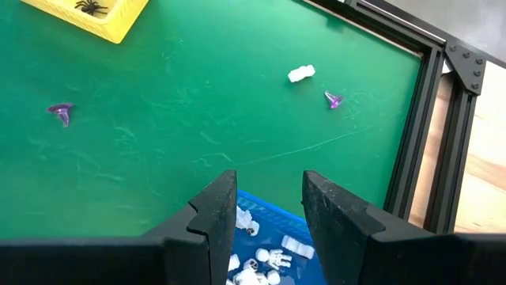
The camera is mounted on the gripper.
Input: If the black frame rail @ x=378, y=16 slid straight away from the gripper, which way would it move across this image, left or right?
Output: Right
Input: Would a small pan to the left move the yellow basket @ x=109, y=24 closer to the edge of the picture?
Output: No
